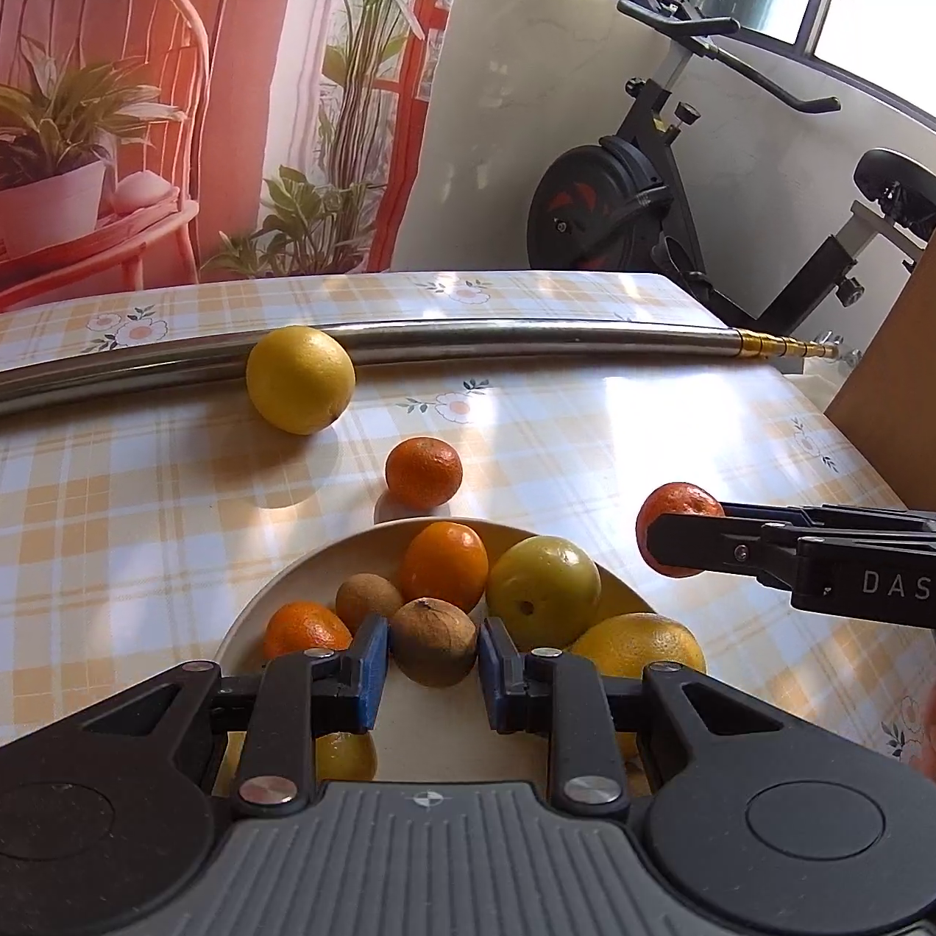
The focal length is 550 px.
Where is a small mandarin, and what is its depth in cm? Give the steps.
Position in the image: (424, 473)
Edge pixels: (384, 473), (463, 473)
Size in pixels = 463 - 384 = 79 px
Actual size ~ 3.8 cm
Distance = focal length * actual size / size in pixels = 550 * 3.8 / 79 = 26.5 cm
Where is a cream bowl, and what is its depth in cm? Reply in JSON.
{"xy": [293, 582], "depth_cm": 20.6}
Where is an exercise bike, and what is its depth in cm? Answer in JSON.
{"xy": [667, 184], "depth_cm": 96.5}
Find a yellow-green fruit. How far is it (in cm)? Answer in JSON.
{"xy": [544, 589], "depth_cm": 20.7}
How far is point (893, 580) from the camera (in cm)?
11.4
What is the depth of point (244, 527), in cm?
24.9
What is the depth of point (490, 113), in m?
1.20
